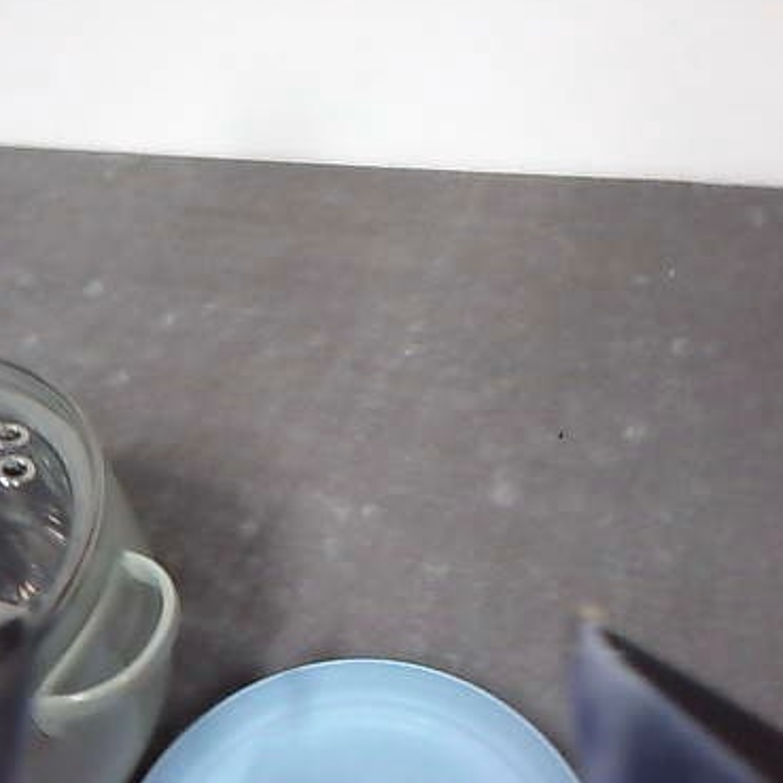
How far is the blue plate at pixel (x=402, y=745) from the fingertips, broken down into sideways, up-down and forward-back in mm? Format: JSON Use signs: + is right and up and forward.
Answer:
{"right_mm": 45, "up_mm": -205, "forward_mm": 239}
